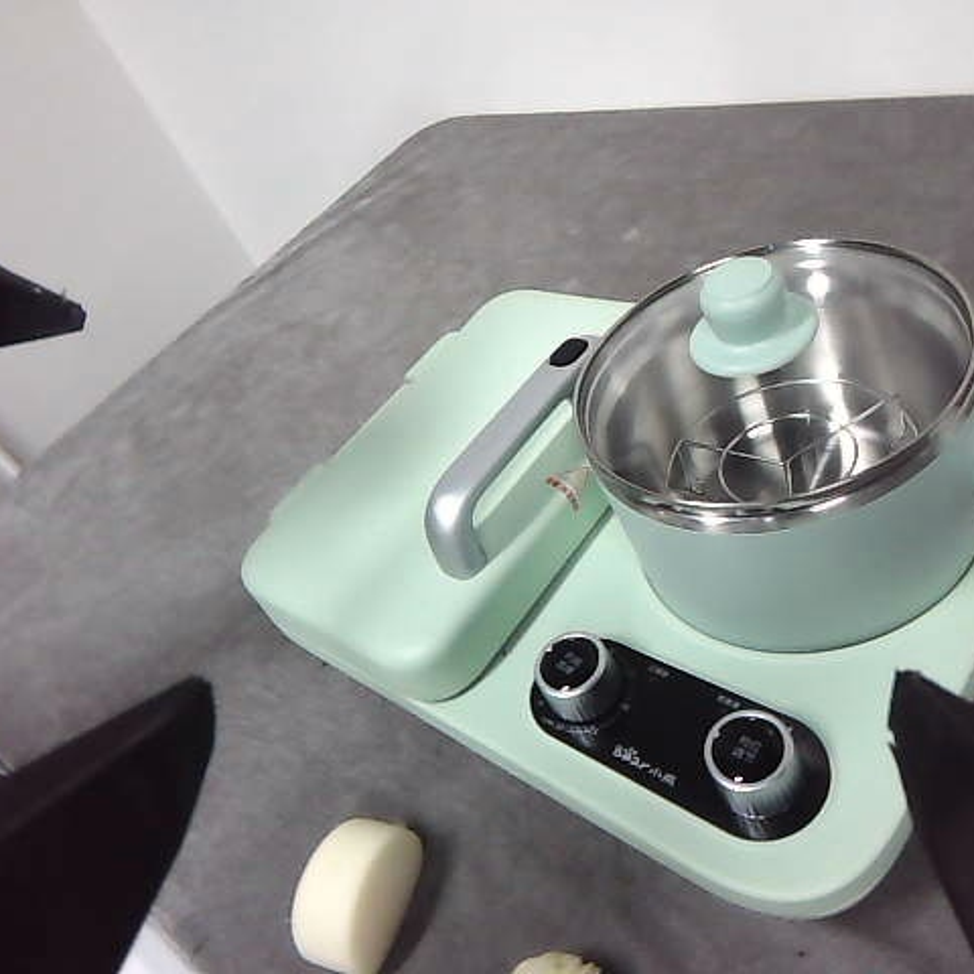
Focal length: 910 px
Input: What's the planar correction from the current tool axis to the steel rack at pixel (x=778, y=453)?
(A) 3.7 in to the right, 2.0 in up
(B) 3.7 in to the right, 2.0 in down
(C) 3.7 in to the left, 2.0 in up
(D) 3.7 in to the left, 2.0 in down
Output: (B)
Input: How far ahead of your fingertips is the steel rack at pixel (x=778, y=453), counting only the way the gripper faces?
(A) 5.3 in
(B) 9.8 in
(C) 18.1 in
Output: (B)
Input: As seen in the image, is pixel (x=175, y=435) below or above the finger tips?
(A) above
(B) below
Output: (A)
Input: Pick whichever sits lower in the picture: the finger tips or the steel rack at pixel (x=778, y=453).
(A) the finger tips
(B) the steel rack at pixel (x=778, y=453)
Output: (A)
